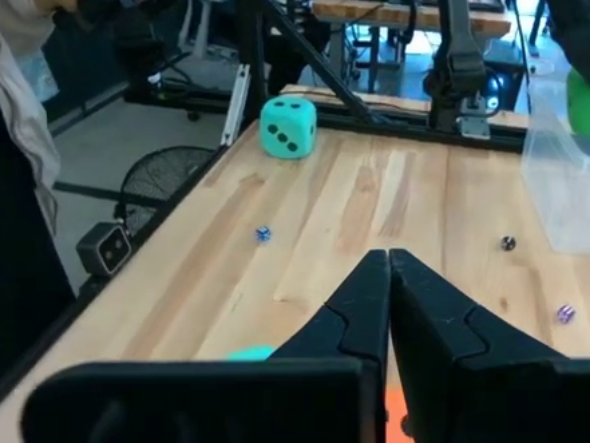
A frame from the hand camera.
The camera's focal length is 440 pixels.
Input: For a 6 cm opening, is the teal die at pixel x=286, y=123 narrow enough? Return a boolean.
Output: false
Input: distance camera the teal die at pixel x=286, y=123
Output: It's roughly 69.8 cm from the lens.
